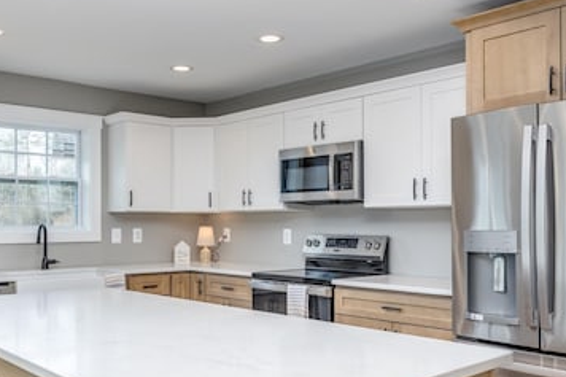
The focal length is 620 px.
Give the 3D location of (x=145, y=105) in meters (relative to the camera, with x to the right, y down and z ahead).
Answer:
(-1.22, -0.73, 5.50)

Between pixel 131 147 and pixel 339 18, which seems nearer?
pixel 339 18

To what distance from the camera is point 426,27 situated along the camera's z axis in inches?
148

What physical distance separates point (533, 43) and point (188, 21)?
5.90 ft

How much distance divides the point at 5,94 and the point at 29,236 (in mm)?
1087

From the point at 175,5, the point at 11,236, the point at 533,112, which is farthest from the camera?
the point at 11,236

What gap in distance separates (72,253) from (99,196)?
53 centimetres

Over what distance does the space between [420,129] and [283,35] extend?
1.01 m

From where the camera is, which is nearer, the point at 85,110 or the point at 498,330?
the point at 498,330

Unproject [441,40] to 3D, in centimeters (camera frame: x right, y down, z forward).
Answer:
(98, -91, 400)

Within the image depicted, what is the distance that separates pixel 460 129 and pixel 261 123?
2129 millimetres

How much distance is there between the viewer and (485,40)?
3.20 m

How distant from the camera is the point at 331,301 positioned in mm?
3838

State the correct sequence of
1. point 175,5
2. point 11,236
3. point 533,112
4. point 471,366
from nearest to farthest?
point 471,366 → point 533,112 → point 175,5 → point 11,236

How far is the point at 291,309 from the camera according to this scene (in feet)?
13.3

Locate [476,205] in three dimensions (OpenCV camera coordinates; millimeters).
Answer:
(889, 85, 2935)

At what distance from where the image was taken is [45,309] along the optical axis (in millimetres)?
2430

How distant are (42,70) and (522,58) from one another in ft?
10.9

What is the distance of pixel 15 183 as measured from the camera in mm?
4732

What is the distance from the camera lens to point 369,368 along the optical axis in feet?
4.96

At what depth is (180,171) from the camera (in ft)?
17.4

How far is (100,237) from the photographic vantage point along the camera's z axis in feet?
16.8

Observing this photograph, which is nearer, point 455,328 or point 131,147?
point 455,328
